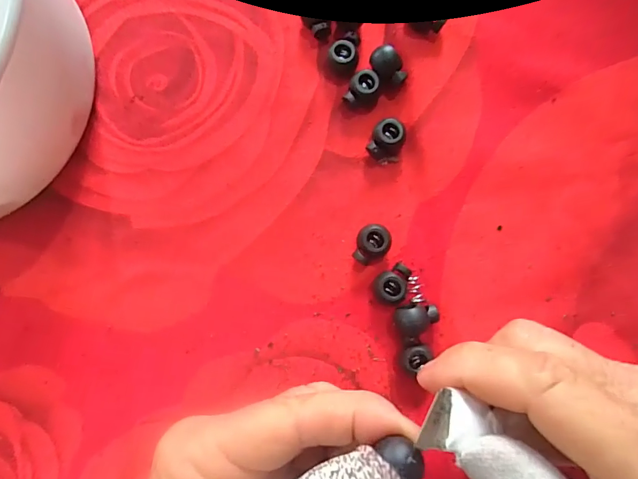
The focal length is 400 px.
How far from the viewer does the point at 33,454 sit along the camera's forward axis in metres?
0.182

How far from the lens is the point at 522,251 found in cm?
18.3

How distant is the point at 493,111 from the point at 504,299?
0.288 feet

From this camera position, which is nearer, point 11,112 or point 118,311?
point 11,112

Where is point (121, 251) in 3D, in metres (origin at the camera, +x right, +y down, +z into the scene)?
(-0.093, 0.005, 0.190)

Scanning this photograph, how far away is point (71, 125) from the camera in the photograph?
0.176 metres

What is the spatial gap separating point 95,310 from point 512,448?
0.582 ft

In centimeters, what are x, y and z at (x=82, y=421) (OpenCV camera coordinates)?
(-10.8, 8.3, 18.4)

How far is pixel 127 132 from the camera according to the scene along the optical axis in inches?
7.68

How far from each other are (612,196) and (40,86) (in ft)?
0.794

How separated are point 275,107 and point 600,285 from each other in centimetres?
17.0

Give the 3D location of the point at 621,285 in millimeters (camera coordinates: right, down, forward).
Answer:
(135, 21, 179)

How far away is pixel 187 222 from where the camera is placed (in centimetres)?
19.2

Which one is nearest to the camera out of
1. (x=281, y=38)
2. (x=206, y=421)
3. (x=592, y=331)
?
(x=206, y=421)

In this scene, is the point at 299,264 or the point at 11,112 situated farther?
the point at 299,264

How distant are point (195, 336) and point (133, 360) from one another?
0.030 meters

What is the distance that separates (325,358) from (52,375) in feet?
0.412

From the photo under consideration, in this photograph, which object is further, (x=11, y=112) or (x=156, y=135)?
(x=156, y=135)

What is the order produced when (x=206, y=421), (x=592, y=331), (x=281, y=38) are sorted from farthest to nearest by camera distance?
(x=281, y=38)
(x=592, y=331)
(x=206, y=421)

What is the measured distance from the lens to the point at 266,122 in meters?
0.197

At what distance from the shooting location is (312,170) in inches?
7.65

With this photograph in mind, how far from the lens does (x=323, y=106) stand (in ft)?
0.646

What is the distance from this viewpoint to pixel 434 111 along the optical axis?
19.0 cm
